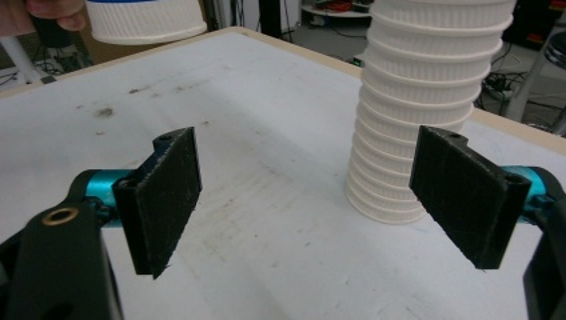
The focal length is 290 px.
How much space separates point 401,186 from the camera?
224 millimetres

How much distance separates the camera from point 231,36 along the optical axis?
65.4 centimetres

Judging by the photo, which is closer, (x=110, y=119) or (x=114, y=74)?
(x=110, y=119)

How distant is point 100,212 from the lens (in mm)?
75

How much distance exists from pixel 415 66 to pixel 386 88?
24 millimetres

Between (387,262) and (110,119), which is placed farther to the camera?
(110,119)

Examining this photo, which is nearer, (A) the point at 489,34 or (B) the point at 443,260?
(A) the point at 489,34

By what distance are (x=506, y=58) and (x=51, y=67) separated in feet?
10.098

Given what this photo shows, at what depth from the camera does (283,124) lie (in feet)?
1.238

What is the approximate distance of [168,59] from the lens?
564 mm

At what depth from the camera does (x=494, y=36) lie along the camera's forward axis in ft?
0.511

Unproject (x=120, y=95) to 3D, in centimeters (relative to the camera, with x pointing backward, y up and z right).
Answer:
(-45.6, 10.2, -25.6)

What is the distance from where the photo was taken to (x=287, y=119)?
1.267 ft

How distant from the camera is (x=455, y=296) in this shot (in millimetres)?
205

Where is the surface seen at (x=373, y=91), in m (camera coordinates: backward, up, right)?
(-0.196, 0.046, 0.061)

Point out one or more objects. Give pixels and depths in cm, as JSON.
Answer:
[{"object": "held cup", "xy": [143, 20], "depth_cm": 18.6}]

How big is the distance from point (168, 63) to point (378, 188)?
47.7 centimetres

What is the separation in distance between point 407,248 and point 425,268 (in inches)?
0.76
